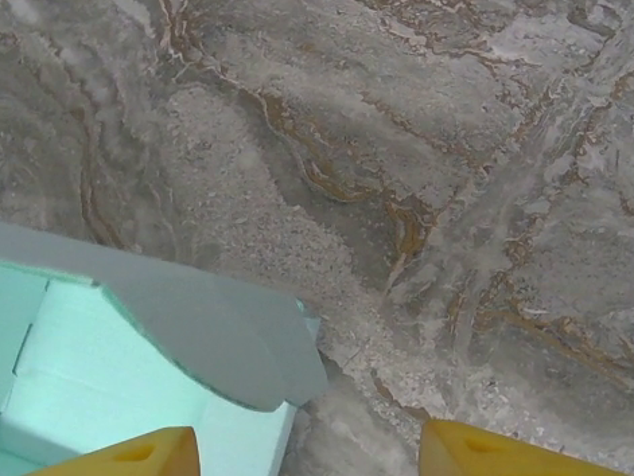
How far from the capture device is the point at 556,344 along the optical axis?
23.0 centimetres

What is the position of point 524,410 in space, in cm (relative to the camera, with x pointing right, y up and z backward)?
(8.8, -7.4, -22.4)

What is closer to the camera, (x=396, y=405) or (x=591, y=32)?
(x=396, y=405)

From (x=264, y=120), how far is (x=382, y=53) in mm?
75

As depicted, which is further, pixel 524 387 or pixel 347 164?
pixel 347 164

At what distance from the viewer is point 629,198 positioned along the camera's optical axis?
0.245m

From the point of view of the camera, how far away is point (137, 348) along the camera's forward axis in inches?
10.10

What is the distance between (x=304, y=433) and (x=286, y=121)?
6.31 inches

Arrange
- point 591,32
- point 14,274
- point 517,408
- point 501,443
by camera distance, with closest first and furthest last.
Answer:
point 501,443
point 517,408
point 14,274
point 591,32

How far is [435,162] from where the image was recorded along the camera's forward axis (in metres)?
0.266

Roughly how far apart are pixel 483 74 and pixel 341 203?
101 mm

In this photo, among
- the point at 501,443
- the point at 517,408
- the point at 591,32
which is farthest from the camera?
the point at 591,32

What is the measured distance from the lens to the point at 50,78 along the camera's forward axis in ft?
1.056

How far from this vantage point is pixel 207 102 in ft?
0.979

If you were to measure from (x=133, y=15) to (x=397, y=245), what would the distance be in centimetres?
22.2

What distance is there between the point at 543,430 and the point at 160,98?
0.260 m

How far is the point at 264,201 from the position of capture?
27.4 cm

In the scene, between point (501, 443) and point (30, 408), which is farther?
point (30, 408)

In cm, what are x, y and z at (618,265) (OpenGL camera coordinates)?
(13.5, -1.2, -23.7)

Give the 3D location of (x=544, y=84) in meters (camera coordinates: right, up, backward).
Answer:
(0.115, 0.078, -0.270)

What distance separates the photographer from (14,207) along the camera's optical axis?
29.6 centimetres

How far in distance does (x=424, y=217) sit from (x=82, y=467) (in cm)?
20.8

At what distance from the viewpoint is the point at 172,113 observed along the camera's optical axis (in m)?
0.300
